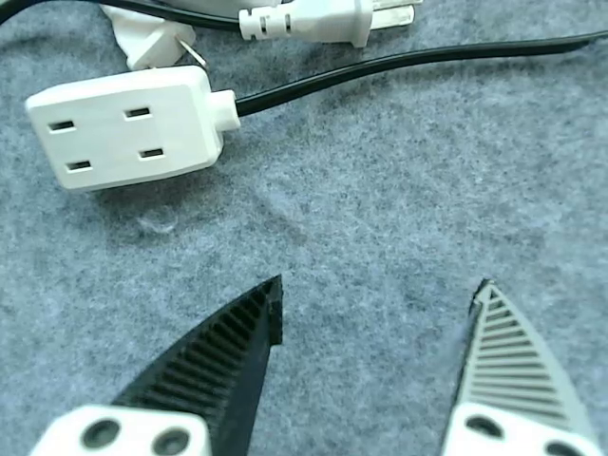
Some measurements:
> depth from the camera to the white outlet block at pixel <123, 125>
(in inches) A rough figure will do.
6 in
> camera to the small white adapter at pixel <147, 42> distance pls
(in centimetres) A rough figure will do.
18 cm
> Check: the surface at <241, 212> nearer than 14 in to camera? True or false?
true
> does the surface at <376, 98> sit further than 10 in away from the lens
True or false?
false
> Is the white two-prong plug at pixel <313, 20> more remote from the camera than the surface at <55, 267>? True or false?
false
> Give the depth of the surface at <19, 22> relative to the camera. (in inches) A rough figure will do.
8 in
